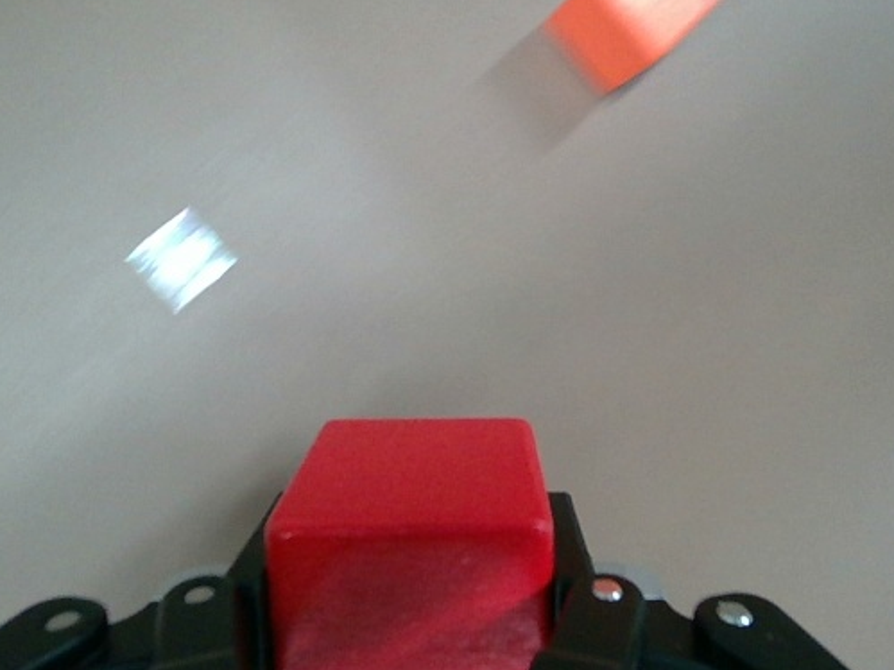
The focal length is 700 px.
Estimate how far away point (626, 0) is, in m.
0.318
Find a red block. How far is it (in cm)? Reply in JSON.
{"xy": [409, 536], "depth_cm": 11.8}
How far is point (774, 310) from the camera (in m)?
0.376
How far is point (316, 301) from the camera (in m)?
0.297
